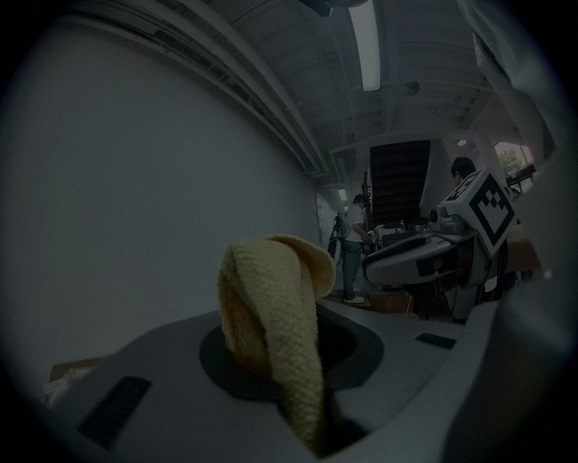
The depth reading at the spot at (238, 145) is 1.14 m.
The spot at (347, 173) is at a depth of 3.08 m.
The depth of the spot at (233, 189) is 1.07 m.
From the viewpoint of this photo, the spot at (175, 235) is 0.64 m away.
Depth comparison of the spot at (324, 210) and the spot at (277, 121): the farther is the spot at (324, 210).
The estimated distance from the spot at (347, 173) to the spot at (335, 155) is 1.03 m.
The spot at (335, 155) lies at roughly 2.25 m from the camera.
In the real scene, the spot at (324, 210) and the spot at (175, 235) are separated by 3.43 m, point to point.
